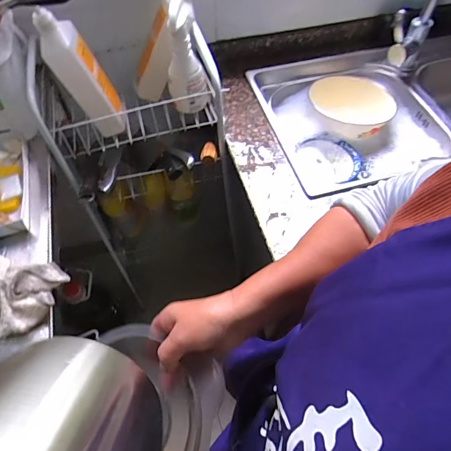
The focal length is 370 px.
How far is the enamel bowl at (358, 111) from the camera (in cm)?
92.0
